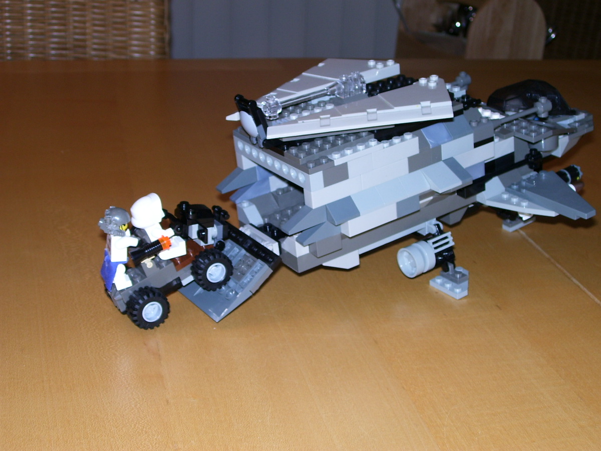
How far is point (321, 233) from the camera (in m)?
0.516
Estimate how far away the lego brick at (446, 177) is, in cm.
54.5
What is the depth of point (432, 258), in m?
0.553
